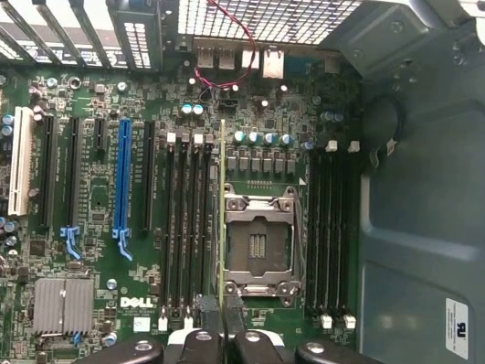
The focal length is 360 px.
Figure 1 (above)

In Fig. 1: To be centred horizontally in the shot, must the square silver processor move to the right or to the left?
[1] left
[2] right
2
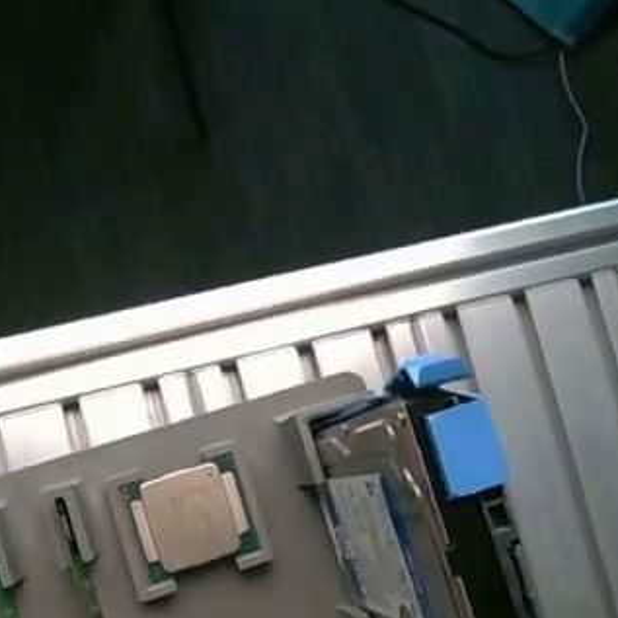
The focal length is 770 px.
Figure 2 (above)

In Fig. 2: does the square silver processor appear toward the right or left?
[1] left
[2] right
1
